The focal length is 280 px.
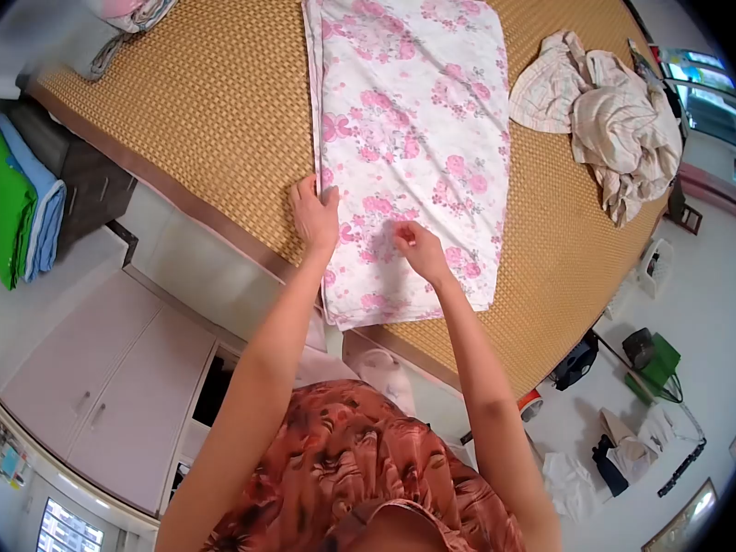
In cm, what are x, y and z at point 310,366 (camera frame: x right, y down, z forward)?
(-11.3, 18.0, 53.4)

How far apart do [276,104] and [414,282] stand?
452 millimetres

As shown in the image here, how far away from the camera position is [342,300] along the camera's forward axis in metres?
0.58

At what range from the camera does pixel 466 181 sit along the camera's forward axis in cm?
52.4

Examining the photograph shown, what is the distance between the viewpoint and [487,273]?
2.022ft

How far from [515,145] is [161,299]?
1.37 metres

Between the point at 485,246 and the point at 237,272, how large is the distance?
907mm

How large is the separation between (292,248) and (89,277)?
0.95 meters

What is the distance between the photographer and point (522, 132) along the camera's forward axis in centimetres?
51.3

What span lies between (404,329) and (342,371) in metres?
0.21

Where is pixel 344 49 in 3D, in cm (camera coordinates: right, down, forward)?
(-3.1, -38.9, 37.0)

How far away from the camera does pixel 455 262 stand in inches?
23.51

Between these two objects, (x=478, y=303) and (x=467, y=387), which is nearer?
(x=467, y=387)

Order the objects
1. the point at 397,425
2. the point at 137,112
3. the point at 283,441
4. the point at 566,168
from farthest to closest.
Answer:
1. the point at 566,168
2. the point at 137,112
3. the point at 397,425
4. the point at 283,441

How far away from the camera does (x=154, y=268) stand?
99.9 centimetres

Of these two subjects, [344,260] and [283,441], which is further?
[344,260]

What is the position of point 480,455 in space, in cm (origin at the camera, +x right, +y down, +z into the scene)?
(15.1, 23.1, 29.4)

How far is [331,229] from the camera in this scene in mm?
436

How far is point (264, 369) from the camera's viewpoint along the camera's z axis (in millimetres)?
296

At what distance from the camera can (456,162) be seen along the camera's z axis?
19.90 inches

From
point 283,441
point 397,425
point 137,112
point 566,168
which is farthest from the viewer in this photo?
point 566,168

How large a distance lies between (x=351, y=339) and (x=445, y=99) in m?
0.62

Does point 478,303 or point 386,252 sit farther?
point 478,303
